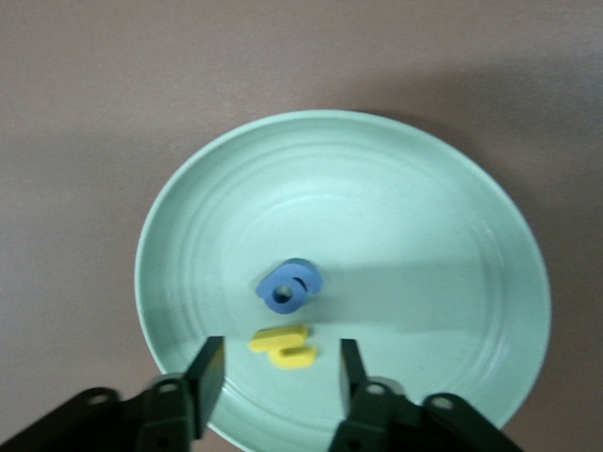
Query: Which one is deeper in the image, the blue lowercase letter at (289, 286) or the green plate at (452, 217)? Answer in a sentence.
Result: Between the green plate at (452, 217) and the blue lowercase letter at (289, 286), the one lying at greater depth is the blue lowercase letter.
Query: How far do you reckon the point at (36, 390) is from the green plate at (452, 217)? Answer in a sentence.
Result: The vector from the point at (36, 390) to the green plate at (452, 217) has a length of 31.3 centimeters.
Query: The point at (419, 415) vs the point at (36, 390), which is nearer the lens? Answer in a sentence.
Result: The point at (419, 415) and the point at (36, 390) differ in depth, and the closer of them is the point at (419, 415).
